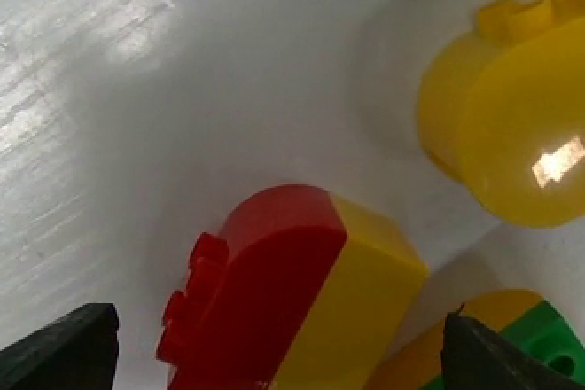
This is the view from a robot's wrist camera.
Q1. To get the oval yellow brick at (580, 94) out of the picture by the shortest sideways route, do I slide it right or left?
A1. right

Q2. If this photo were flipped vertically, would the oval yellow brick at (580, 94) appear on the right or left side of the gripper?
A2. right

